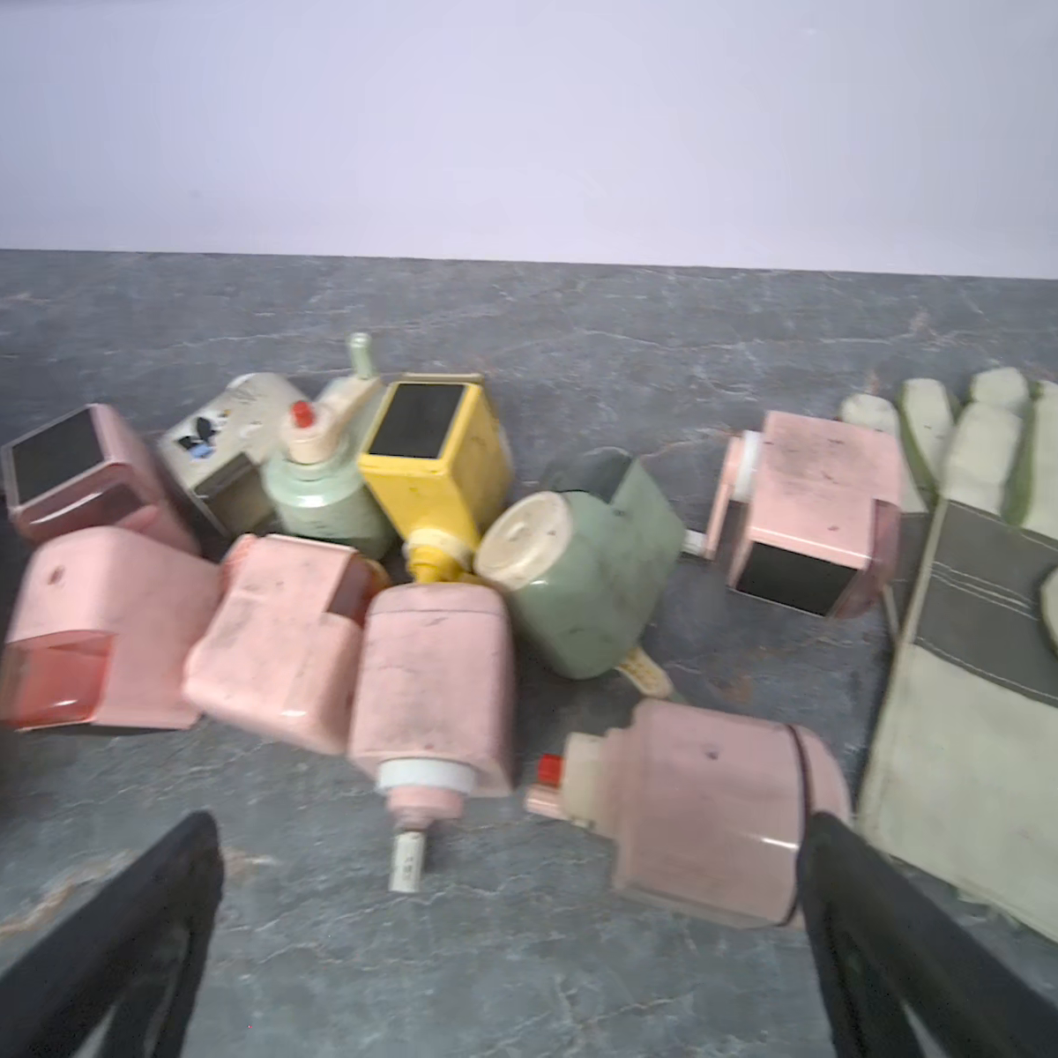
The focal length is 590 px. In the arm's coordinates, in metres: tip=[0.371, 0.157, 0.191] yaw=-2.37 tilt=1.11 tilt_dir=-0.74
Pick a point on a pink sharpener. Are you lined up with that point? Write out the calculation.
Pink sharpener: pixel (707, 807)
Spot straight below the gripper: (550, 937)
Offset right in the picture: about 0.051 m
Offset up in the picture: about 0.025 m
Picture right, in the arm's axes = (cos(yaw), sin(yaw)) = (cos(-2.37), sin(-2.37)) = (-0.717, -0.697)
Picture up, in the arm's axes = (-sin(yaw), cos(yaw)) = (0.697, -0.717)
Move = offset right * picture right + offset up * picture up = 0.051 * (-0.717, -0.697) + 0.025 * (0.697, -0.717) = (-0.019, -0.053) m
New position = tip + move = (0.371, 0.157) + (-0.019, -0.053) = (0.352, 0.104) m
Distance to move = sqrt((-0.019)^2 + (-0.053)^2) = 0.056 m
Lined up (within 0.02 m)? 0.056 >= 0.02, so no
